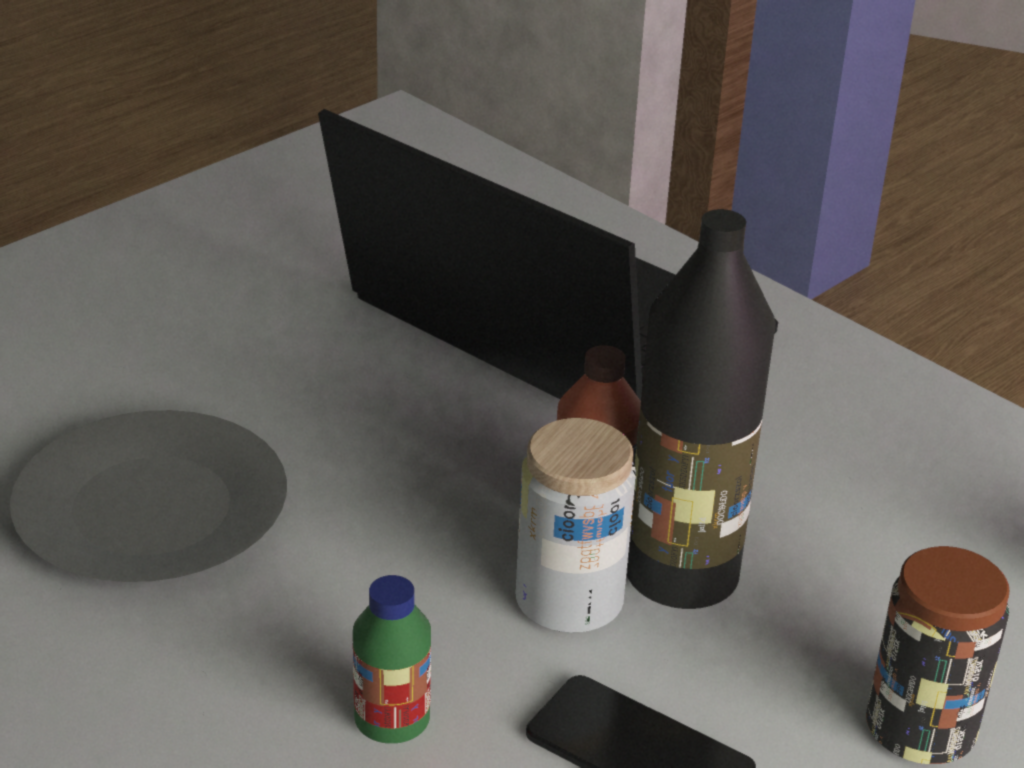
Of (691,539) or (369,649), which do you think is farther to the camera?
(691,539)

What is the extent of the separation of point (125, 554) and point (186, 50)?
9.027ft

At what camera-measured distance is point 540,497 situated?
1282 millimetres

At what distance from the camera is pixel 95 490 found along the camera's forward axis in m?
1.458

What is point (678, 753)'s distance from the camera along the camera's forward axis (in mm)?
1245

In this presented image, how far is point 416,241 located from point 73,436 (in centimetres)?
33.3

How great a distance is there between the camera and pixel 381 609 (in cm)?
119.9

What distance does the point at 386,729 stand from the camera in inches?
49.05

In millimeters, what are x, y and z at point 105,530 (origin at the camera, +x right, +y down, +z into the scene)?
(-314, 113, 1418)

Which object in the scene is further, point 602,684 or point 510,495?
point 510,495

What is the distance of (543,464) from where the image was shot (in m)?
1.277

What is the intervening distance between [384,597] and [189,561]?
23.9 centimetres

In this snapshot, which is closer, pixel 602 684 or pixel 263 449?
pixel 602 684

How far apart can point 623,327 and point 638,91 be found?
110.0 centimetres

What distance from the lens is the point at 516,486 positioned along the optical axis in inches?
58.55

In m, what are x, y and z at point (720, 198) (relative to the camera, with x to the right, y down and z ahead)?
(0.326, -0.290, 2.871)

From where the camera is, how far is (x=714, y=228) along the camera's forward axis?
122.1 centimetres
